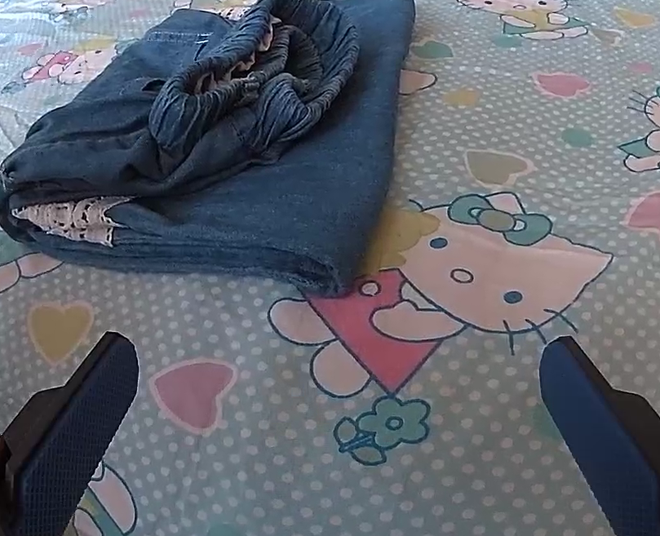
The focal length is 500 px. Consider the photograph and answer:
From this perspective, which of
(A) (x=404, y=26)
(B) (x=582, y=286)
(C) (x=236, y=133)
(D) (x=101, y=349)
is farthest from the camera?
(A) (x=404, y=26)

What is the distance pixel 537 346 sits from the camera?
0.16 metres

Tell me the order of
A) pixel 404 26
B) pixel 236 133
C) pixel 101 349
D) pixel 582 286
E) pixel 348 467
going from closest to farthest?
1. pixel 101 349
2. pixel 348 467
3. pixel 582 286
4. pixel 236 133
5. pixel 404 26

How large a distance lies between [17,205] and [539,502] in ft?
0.79

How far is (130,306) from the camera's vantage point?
0.20 metres

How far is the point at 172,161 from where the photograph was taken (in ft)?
0.66

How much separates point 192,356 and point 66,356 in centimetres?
6.2

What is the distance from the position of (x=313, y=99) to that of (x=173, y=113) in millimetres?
63

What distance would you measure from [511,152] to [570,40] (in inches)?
5.72

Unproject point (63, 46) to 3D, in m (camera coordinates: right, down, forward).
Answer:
(-0.254, -0.199, 0.388)

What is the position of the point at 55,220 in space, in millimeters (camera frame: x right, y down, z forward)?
(-125, -18, 203)

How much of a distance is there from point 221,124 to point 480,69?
6.63 inches

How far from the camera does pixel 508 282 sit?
177mm

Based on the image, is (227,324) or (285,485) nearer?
(285,485)

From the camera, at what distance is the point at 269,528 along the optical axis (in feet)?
0.47

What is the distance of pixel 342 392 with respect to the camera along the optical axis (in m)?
0.16

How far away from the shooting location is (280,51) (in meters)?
0.22

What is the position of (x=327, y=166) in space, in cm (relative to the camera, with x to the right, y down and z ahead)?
(-0.1, -4.2, 20.5)

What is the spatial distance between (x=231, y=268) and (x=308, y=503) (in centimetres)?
9.2

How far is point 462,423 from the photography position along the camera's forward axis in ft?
0.48

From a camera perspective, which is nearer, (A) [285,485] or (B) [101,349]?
(B) [101,349]

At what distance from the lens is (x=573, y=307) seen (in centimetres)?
16.4

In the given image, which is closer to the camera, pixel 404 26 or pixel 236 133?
pixel 236 133
